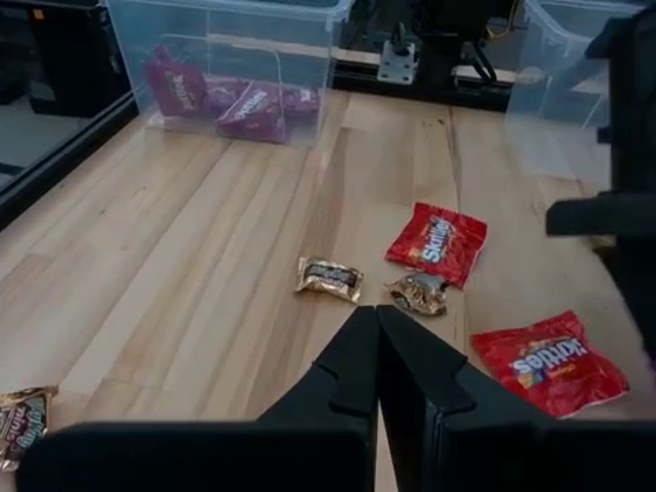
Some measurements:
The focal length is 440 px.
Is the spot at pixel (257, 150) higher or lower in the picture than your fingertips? higher
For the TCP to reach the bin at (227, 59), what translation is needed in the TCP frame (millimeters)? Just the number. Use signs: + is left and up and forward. (+117, +85, +397)
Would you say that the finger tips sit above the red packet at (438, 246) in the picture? no
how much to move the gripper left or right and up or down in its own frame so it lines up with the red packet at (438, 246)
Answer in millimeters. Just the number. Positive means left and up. (-81, -70)
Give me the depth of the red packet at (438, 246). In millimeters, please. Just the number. 374
